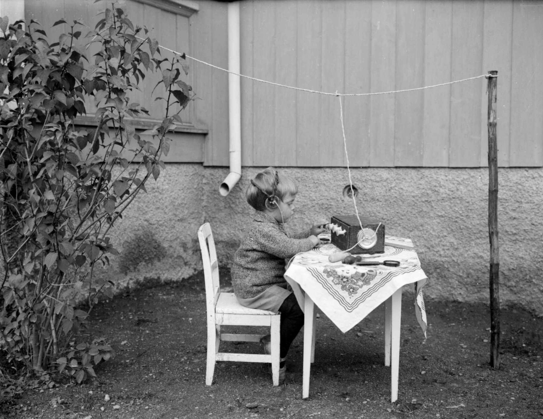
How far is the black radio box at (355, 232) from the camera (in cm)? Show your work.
Opposite edges: (331, 234), (385, 234)
Real size ≈ 29.2 cm
Size in the image = 385 − 331 = 54 px
Focal length ≈ 540 px
Distance = focal length × real size ÷ size in the image = 540 × 29.2 ÷ 54 = 292.0 cm
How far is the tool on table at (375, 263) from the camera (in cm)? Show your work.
Opposite edges: (355, 262), (400, 263)
Real size ≈ 22.2 cm
Size in the image = √((400 − 355)² + (263 − 262)²) = 45 px
Distance = focal length × real size ÷ size in the image = 540 × 22.2 ÷ 45 = 266.4 cm
